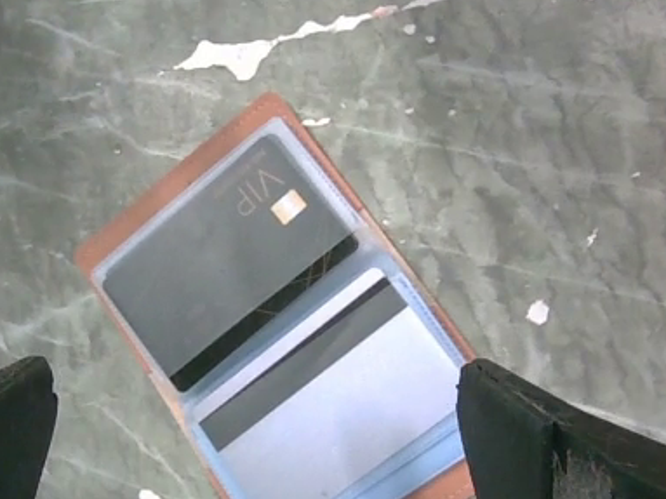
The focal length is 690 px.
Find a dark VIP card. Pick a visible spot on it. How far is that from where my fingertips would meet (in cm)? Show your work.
Where the fingertips would meet: at (266, 366), depth: about 14.9 cm
Dark VIP card: at (258, 237), depth: about 24.8 cm
Forward = object depth - fingertip depth = 24.8 - 14.9 = 9.9 cm
Right of the fingertips: about -0.5 cm
Down from the fingertips: about -3.5 cm
Total distance = sqrt(forward^2 + right^2 + down^2) = sqrt(9.9^2 + (-0.5)^2 + (-3.5)^2) = 10.5 cm
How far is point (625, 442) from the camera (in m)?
0.09
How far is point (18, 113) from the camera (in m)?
0.30
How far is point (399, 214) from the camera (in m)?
0.24
